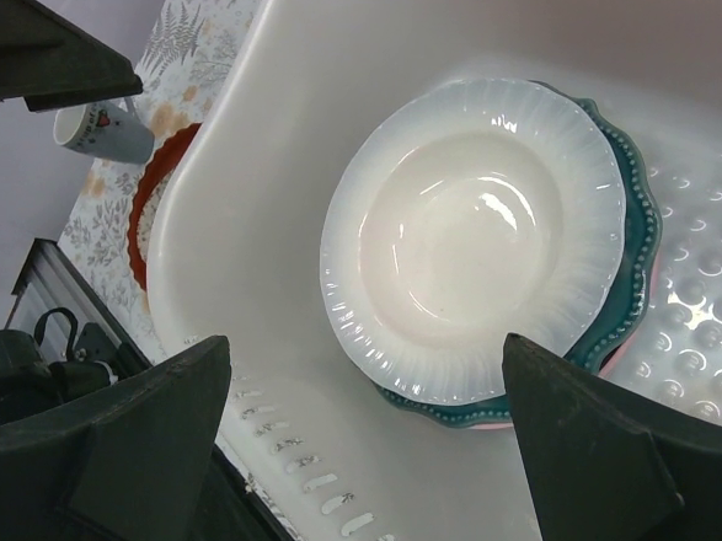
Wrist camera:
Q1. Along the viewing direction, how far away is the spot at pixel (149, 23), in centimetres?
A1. 68.4 centimetres

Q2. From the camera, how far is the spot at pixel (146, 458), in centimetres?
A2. 9.4 centimetres

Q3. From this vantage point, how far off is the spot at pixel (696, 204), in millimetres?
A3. 260 millimetres

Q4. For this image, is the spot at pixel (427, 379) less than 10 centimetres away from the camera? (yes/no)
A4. No

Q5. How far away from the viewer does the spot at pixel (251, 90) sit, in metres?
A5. 0.292 metres

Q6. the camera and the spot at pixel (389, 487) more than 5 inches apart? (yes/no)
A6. Yes

